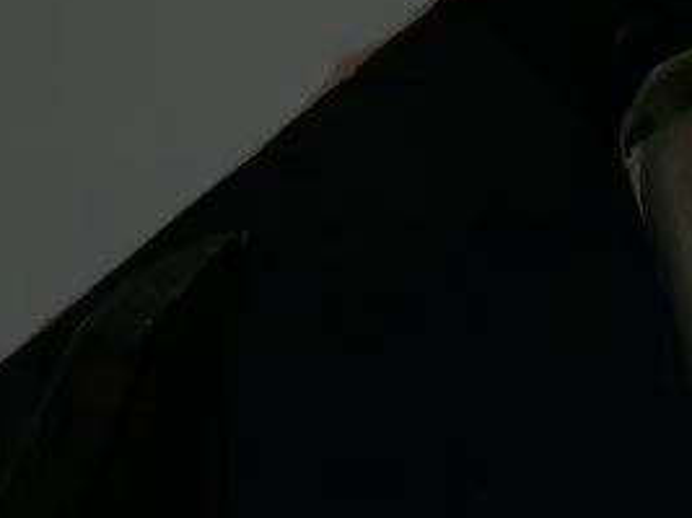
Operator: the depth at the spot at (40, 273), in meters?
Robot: About 0.669 meters
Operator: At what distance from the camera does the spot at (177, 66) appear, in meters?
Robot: About 0.603 meters
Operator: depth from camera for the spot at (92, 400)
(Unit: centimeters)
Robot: About 8.0 centimeters
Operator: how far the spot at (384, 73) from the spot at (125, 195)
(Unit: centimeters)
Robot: About 17.7 centimeters
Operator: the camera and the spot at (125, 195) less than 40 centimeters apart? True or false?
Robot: False
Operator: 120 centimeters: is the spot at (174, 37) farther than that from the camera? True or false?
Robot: False
